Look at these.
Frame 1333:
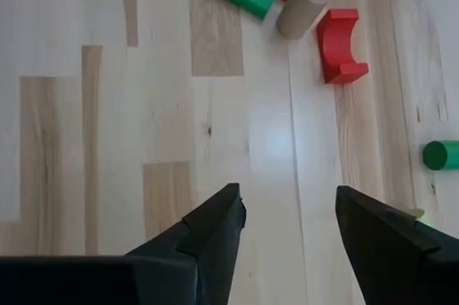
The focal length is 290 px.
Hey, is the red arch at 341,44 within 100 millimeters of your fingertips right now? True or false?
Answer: false
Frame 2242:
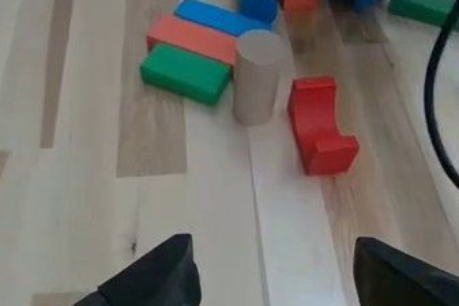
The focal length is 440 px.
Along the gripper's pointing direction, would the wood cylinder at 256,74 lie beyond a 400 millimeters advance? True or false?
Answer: false
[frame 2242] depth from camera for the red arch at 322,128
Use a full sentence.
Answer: Seen from the camera, the red arch at 322,128 lies at a depth of 305 millimeters.
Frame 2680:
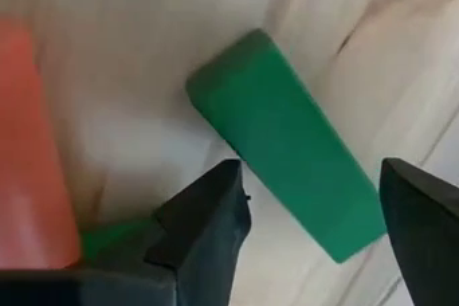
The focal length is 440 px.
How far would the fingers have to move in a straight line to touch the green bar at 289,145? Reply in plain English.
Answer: Straight-line range from the fingertips to the green bar at 289,145: 11 millimeters.
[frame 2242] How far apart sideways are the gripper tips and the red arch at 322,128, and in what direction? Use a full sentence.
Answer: I need to move sideways to line up with the red arch at 322,128, and the move is 49 millimeters to the right.
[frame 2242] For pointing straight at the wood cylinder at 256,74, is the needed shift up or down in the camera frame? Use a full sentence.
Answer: To aim directly at the wood cylinder at 256,74, the end effector must shift, in its own camera frame, up.
